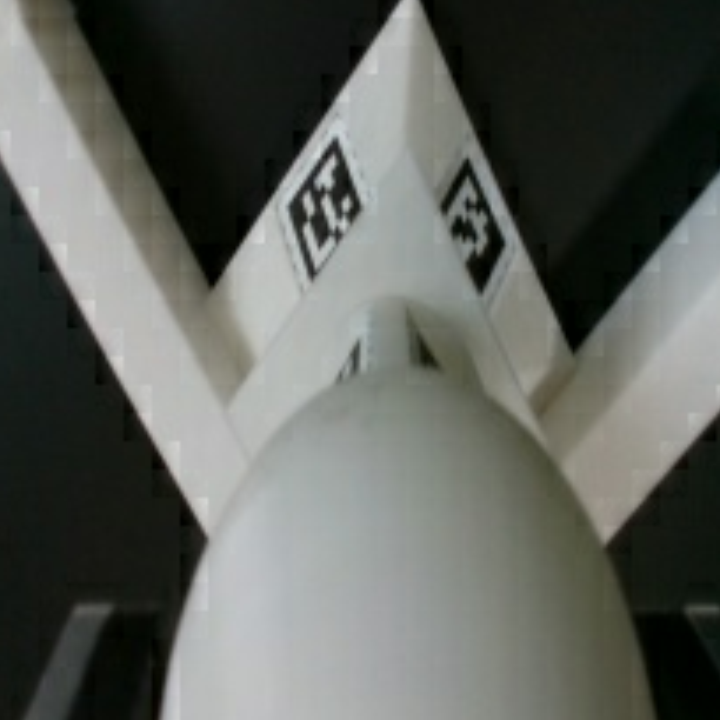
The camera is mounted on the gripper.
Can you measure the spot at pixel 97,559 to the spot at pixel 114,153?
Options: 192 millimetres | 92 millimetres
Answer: 92 millimetres
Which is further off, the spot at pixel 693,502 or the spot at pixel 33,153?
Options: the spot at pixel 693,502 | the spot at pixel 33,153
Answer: the spot at pixel 693,502
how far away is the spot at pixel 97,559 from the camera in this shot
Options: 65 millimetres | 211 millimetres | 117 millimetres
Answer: 211 millimetres
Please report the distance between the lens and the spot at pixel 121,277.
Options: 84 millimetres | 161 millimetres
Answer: 161 millimetres
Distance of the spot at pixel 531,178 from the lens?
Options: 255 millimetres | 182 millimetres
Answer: 182 millimetres
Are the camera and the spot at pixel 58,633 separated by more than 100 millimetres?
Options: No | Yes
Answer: Yes
